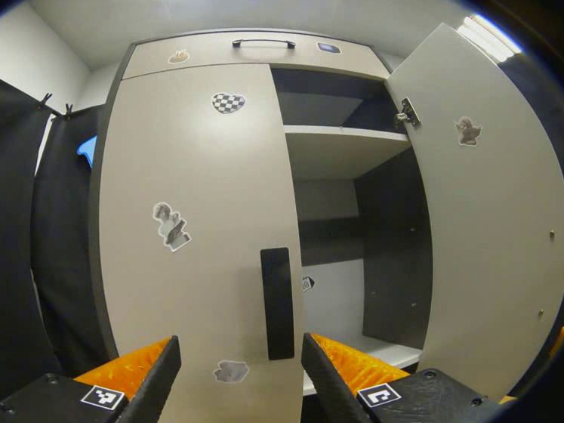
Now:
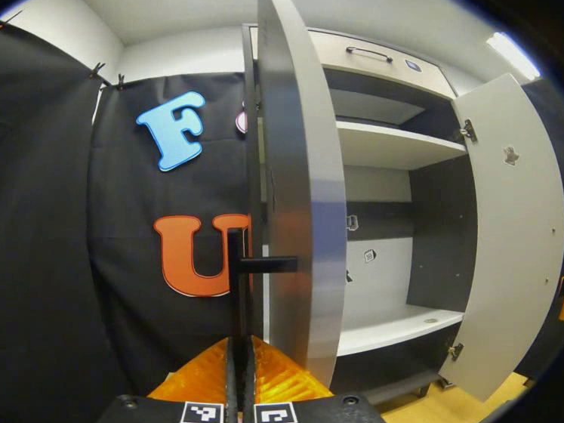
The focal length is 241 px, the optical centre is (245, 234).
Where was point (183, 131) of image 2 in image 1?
hidden
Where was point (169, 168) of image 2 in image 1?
hidden
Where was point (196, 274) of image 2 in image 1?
hidden
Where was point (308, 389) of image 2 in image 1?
on the gripper
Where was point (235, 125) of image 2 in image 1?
hidden
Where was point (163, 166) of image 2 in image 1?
hidden
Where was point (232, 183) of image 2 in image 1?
hidden
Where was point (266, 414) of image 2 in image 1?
on the gripper
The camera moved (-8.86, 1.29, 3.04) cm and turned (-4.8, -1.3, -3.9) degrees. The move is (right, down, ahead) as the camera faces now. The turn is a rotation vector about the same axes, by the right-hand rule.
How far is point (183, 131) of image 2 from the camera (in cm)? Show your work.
In image 1: hidden, so can't triangulate
Depth by eye ≈ 41.6 cm
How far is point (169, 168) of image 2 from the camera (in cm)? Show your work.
In image 1: hidden, so can't triangulate
Depth by eye ≈ 41.1 cm
